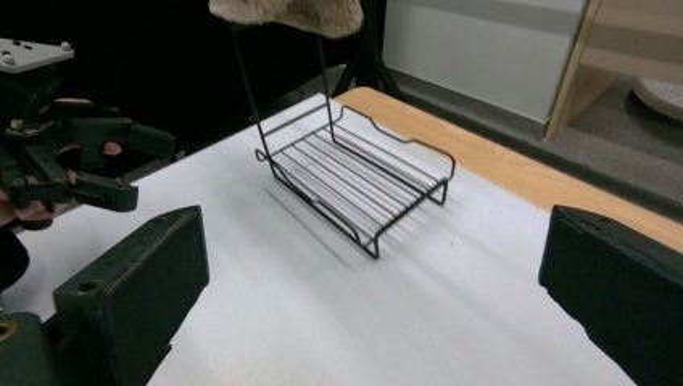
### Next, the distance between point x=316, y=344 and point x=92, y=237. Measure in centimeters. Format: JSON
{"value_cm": 31.9}

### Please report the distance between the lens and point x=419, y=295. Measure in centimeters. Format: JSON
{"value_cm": 32.4}

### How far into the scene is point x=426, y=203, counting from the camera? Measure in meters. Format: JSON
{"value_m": 0.408}

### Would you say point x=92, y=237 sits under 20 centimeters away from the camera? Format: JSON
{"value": false}

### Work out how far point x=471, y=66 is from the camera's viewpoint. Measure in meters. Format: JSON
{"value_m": 1.511}

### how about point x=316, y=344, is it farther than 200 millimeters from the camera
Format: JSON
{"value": true}

